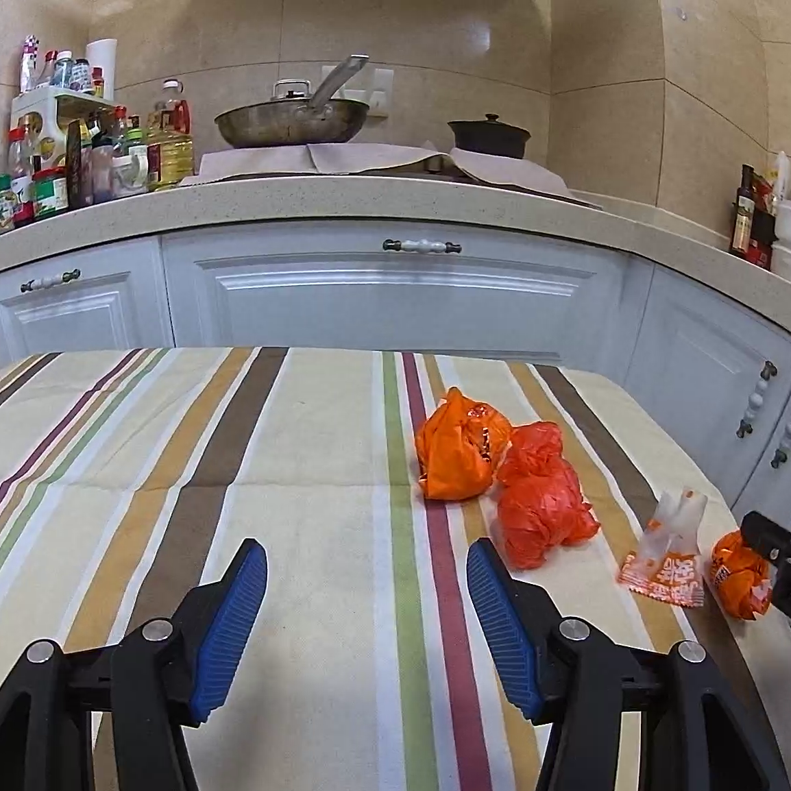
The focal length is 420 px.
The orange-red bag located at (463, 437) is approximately 5.0 centimeters in width.
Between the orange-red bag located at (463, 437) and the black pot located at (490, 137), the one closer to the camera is the orange-red bag.
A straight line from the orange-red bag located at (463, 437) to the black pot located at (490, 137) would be 81.2 centimeters long.
